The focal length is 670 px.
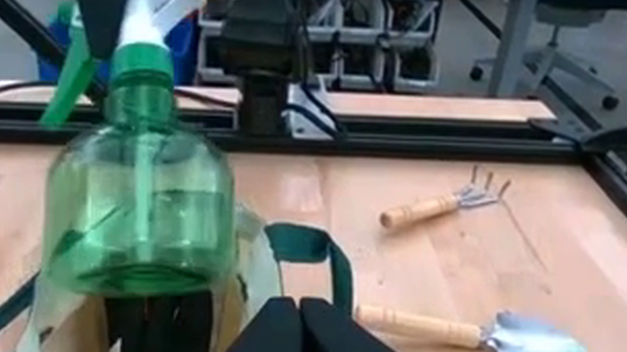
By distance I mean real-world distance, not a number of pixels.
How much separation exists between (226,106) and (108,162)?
22.78 inches

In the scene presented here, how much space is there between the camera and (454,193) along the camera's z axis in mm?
714

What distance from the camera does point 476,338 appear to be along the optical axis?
0.50 metres

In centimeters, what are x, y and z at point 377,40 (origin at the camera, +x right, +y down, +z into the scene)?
(21.0, -46.4, 237.5)

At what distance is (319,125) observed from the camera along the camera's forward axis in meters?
0.77

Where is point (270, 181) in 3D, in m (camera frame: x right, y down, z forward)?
(-0.048, 0.006, 0.705)

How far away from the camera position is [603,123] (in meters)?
3.06

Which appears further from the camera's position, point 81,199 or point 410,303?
point 410,303

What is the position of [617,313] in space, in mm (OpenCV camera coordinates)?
(241, 111, 564)

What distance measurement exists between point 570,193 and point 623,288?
158 millimetres

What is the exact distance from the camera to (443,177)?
0.74m

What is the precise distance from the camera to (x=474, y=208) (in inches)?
27.30

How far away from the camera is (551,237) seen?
0.66 metres

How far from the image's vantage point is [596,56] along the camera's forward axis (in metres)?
3.79

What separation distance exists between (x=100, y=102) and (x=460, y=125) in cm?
41.9

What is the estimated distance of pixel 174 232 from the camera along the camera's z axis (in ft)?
0.84

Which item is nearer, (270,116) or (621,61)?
(270,116)

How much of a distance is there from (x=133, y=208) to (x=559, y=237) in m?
0.51

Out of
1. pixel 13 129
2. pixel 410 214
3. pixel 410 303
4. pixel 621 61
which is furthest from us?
pixel 621 61

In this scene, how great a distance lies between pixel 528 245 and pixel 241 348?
23.46 inches

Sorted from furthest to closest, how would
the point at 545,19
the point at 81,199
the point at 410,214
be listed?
the point at 545,19 > the point at 410,214 > the point at 81,199

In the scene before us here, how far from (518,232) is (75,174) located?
491 mm
